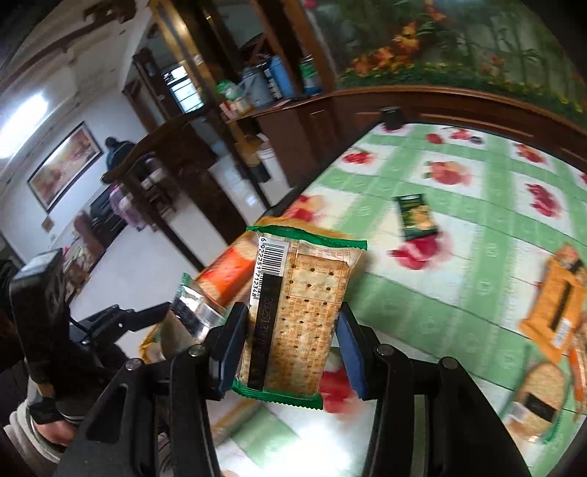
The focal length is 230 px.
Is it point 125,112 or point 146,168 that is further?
point 125,112

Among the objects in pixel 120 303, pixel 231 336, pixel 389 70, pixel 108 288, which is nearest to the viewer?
pixel 231 336

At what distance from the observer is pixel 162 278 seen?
5.808 feet

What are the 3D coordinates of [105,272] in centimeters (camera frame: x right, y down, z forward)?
(-274.5, 35.4, 250.2)

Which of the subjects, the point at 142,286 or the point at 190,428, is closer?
the point at 190,428

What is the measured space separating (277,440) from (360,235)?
268 millimetres

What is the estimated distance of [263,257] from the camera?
0.106 metres

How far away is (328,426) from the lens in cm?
15.6

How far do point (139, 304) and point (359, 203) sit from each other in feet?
6.733

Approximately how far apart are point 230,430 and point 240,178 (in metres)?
2.593

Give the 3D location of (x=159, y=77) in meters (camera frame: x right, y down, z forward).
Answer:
(-1.971, -2.554, 2.221)

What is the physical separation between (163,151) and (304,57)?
3.667ft

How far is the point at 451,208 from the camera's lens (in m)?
0.262

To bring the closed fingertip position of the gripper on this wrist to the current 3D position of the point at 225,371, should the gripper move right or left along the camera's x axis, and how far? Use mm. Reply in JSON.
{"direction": "left", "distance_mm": 25}

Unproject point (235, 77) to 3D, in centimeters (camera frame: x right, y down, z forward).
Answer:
(-49.6, -151.6, 155.2)

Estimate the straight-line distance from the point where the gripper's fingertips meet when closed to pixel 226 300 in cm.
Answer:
15.9

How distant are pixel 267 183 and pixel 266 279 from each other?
6.980 feet

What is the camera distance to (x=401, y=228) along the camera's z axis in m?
0.269

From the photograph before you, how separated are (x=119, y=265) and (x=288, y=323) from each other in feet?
10.724

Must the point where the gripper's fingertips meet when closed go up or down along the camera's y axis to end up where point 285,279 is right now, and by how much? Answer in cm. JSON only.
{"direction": "up", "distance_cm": 2.2}

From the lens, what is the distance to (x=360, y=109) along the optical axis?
1.099m

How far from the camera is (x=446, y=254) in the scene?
0.735 ft

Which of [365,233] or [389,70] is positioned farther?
[389,70]

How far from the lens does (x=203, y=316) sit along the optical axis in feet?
0.526

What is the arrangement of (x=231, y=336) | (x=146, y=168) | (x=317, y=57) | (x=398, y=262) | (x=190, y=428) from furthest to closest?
(x=146, y=168)
(x=317, y=57)
(x=398, y=262)
(x=231, y=336)
(x=190, y=428)

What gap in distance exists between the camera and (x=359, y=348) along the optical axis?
3.06 inches

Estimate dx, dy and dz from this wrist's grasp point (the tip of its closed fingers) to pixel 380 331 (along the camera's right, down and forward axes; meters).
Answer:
(0.088, 0.047, 0.073)
